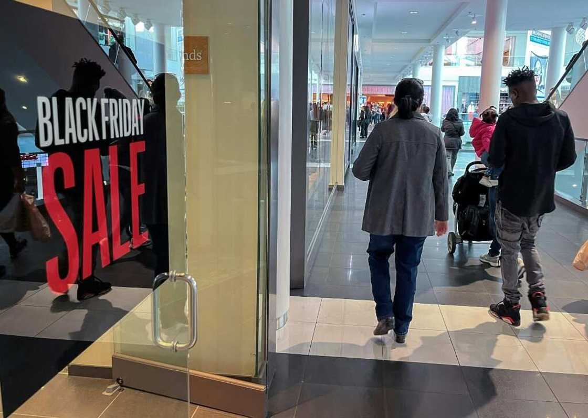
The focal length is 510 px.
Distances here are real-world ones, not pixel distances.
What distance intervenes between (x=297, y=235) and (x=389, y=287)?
1098 mm

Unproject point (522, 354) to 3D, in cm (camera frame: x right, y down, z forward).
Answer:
(144, 92, 319)

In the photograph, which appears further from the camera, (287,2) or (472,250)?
(472,250)

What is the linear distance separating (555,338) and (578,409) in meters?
0.92

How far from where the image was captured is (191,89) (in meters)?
2.44

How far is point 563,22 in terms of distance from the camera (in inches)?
607

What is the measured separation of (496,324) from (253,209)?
2.21m

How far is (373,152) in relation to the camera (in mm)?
3105

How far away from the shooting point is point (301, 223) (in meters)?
4.20

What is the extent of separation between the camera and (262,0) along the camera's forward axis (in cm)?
225

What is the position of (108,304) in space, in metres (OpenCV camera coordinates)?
(-0.38, 0.19, 1.03)

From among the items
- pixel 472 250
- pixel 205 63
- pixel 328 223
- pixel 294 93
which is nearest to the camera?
pixel 205 63

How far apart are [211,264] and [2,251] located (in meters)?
1.88

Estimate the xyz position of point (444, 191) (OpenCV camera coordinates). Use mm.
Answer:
(941, -112, 3178)

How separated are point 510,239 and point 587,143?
5.52m

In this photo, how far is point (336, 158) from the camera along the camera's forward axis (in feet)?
32.4

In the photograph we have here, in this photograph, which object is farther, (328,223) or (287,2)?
(328,223)

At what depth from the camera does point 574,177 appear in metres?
8.52

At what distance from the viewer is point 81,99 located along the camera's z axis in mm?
871

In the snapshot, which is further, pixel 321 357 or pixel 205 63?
pixel 321 357

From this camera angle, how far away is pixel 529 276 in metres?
3.65

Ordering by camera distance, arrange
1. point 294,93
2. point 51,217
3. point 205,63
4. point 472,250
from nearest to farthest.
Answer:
point 51,217 < point 205,63 < point 294,93 < point 472,250

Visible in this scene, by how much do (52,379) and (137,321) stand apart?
40 cm
